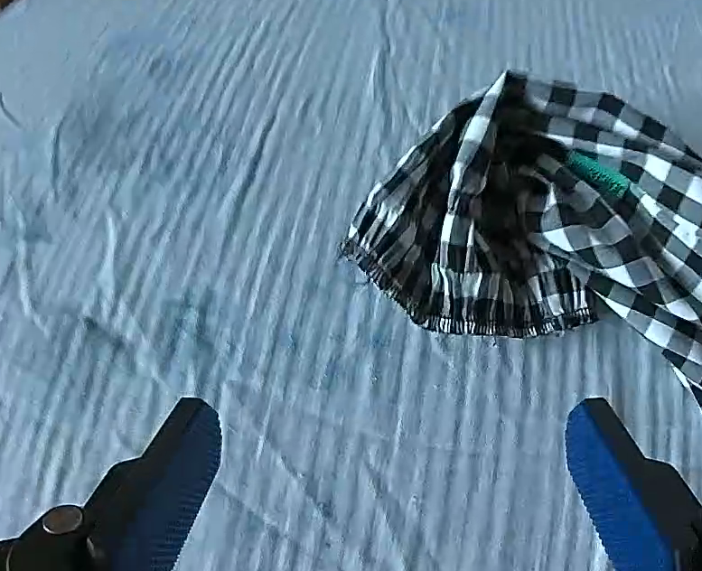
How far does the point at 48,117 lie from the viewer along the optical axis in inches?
12.39

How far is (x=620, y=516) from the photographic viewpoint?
85 millimetres

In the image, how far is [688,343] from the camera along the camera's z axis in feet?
0.74

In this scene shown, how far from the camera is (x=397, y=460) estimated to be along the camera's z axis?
9.21 inches

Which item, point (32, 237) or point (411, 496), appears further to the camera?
point (32, 237)

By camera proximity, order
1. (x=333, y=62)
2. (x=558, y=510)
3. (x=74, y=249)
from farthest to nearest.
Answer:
(x=333, y=62) > (x=74, y=249) > (x=558, y=510)

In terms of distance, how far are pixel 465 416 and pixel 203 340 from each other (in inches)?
4.96

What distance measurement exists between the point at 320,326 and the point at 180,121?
157mm

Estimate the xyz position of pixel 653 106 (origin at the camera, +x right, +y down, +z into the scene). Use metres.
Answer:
(0.208, -0.121, 0.327)

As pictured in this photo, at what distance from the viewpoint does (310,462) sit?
0.23 m

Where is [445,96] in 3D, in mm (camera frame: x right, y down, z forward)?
(58, -117, 326)

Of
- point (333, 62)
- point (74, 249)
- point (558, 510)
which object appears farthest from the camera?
point (333, 62)

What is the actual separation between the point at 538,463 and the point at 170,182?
239 millimetres

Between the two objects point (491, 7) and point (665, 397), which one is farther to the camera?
point (491, 7)

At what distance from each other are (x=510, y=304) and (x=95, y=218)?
0.22 metres

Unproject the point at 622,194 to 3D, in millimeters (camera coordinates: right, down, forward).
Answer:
(134, -44, 250)

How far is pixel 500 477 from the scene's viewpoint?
0.23 m

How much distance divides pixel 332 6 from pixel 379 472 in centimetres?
31.0

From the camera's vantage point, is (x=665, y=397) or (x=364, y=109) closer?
(x=665, y=397)

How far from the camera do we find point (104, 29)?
35.3 cm

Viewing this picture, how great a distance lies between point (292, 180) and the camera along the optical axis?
298mm

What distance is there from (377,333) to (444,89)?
0.546 ft

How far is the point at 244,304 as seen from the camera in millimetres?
266
